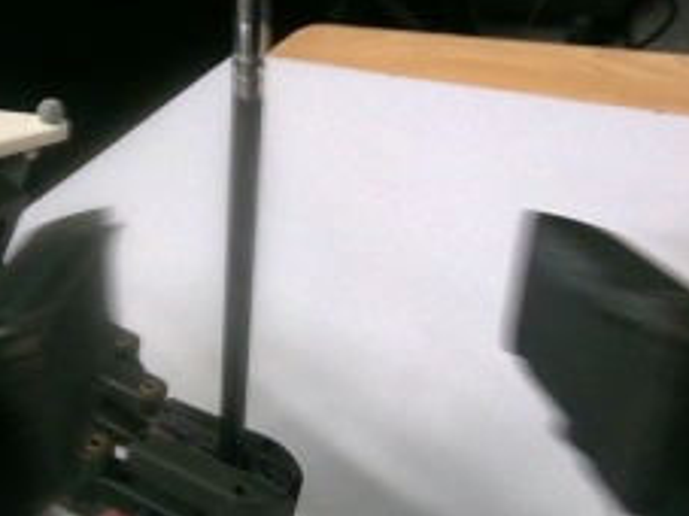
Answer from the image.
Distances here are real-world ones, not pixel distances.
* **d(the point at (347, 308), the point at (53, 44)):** 95.0 cm
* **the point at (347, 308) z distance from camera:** 36.5 cm
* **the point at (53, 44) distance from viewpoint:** 106.6 cm
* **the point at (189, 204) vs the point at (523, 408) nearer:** the point at (523, 408)
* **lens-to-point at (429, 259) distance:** 37.7 cm
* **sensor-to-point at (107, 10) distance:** 113.8 cm
